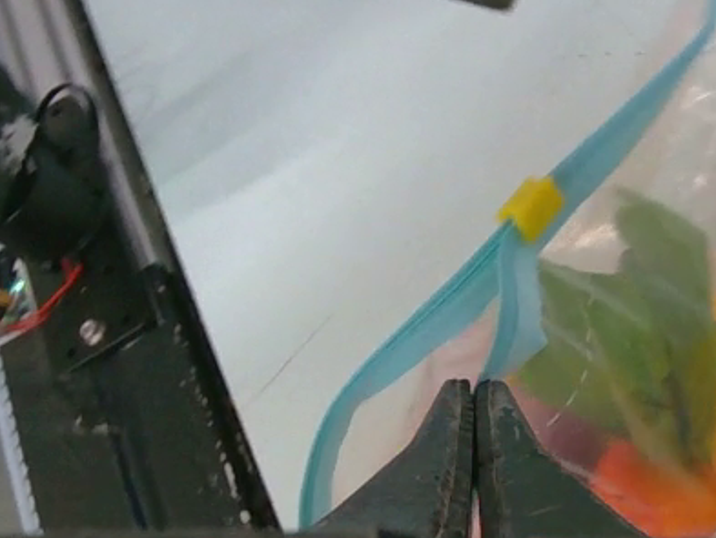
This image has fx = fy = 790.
Taking depth into account, what's the distance between point (x=423, y=476) and point (x=86, y=509)?
Answer:
42.2 centimetres
Estimate how far from the lens point (x=423, y=476) is.
Answer:
9.3 centimetres
Point (x=86, y=509) — depth?
Answer:
46.7 centimetres
Let me know the depth of point (x=283, y=473).
Answer:
43.7 centimetres
